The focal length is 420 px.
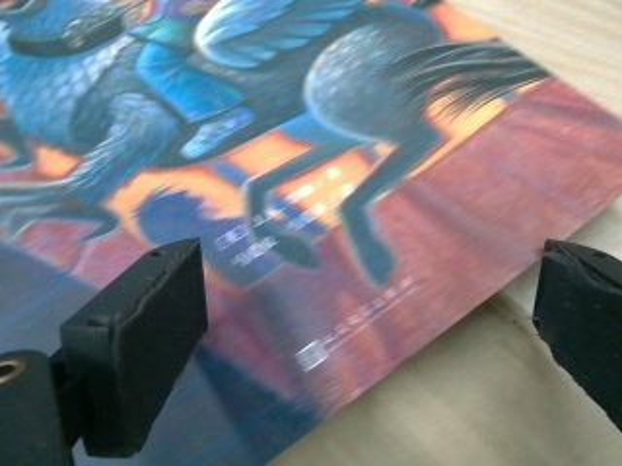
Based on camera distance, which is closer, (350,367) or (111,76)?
(350,367)

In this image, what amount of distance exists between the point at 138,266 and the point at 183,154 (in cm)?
4.6

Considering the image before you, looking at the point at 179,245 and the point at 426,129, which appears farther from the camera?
the point at 426,129

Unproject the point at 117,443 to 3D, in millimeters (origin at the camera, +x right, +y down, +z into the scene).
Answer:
(-27, 30, 61)

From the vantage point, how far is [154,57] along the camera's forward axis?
0.133 metres

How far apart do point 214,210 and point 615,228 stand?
0.106 meters

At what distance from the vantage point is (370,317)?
9.0cm

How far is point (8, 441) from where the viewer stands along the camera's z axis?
0.153 ft

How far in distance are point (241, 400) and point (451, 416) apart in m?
0.051

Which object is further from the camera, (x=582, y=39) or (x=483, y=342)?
(x=582, y=39)

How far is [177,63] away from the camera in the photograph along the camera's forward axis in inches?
5.15

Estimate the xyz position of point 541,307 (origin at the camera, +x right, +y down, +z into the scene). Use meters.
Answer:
(0.047, 0.015, 0.083)

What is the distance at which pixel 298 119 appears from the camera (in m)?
0.114

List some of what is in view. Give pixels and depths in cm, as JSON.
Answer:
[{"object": "red book", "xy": [311, 195], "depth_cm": 10.4}]

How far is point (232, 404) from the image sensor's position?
8.9 cm

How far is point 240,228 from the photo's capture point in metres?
0.103

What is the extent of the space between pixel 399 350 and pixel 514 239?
0.036 metres

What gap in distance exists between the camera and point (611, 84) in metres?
0.126
